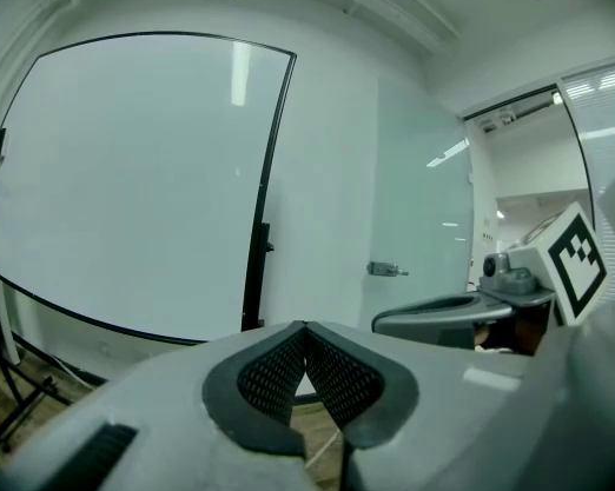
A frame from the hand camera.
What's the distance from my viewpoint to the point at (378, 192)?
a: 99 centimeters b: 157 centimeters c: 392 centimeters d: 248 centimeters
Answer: a
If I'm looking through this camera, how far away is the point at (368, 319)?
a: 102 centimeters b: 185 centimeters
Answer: a
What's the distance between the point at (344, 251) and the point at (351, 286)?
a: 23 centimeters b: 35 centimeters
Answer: a
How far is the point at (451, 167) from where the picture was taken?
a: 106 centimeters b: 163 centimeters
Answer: a
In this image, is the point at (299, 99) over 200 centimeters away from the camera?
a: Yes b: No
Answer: b
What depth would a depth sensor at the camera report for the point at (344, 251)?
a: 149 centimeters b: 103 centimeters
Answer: b
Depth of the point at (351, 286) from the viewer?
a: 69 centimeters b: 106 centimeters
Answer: b
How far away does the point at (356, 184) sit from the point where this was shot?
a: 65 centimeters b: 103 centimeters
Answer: b
